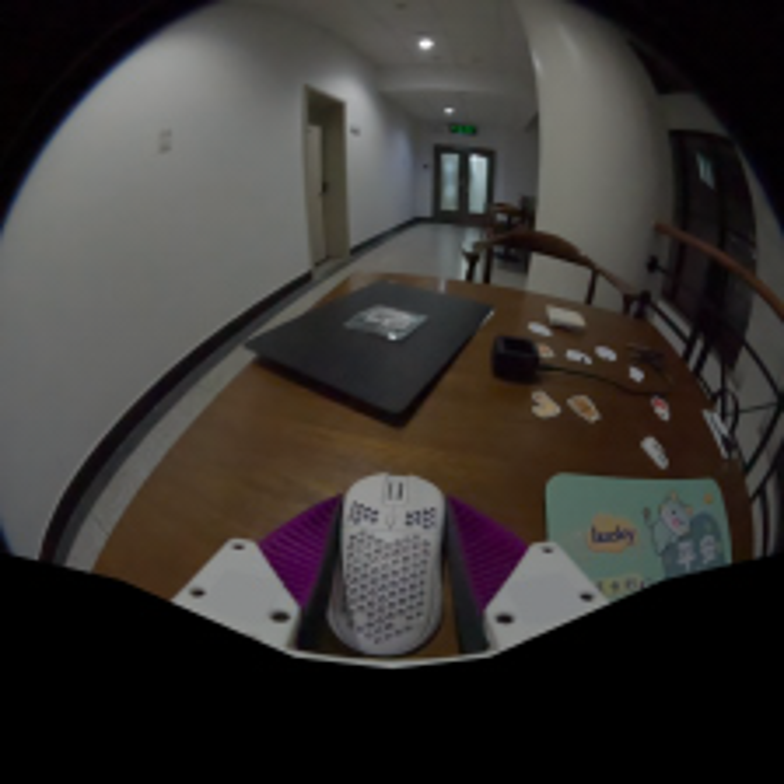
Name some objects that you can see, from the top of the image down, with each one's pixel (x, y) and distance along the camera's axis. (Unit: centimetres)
- wooden chair: [530, 239], 107.2 cm
- clear plastic packet: [393, 323], 41.4 cm
- black laptop: [379, 348], 36.1 cm
- black power adapter: [516, 358], 31.8 cm
- small sticker: [582, 404], 29.5 cm
- small sticker: [544, 407], 29.3 cm

